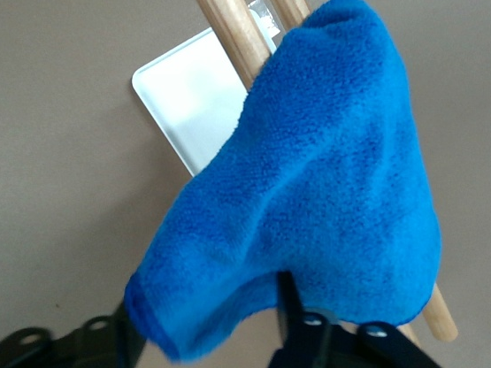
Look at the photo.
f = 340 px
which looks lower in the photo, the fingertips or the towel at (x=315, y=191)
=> the fingertips
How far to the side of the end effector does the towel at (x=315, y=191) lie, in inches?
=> 1.5 inches right
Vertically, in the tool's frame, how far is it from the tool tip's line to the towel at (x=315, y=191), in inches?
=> 2.1 inches up
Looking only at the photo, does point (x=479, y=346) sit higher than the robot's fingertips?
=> no
